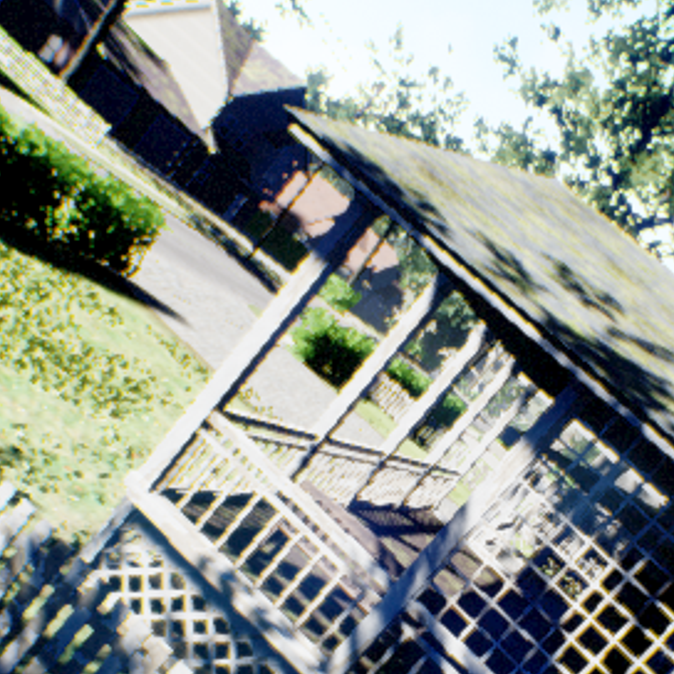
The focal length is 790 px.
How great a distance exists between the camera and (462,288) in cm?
924

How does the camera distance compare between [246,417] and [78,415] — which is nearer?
[246,417]

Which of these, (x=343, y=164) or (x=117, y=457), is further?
(x=117, y=457)

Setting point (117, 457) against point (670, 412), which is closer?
point (670, 412)

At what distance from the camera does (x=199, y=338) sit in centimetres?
2123

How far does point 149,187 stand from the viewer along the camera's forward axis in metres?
44.6

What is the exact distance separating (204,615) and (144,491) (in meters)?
1.26

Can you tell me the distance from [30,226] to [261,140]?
156 ft

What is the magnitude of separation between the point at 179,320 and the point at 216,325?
3.06m

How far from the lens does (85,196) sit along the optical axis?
1852 centimetres

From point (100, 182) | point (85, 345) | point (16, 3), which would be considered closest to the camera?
point (85, 345)

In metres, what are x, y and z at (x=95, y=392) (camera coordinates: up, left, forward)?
(-0.96, 3.45, 12.64)

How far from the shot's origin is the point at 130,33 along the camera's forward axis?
58.1 metres

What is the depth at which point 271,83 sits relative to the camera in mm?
63016

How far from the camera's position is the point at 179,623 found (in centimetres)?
809

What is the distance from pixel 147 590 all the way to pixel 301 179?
74211 millimetres

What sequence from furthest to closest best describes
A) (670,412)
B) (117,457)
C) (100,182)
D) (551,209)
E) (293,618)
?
(100,182) → (117,457) → (551,209) → (293,618) → (670,412)

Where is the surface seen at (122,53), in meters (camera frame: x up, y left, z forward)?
(15.47, 11.61, 53.86)

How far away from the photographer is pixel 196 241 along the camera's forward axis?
39.5 metres

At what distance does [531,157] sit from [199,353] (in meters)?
15.0

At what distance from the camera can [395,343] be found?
9.68m

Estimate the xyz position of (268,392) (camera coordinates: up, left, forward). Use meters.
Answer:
(-1.59, 1.63, 21.27)

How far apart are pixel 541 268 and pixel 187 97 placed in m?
57.4
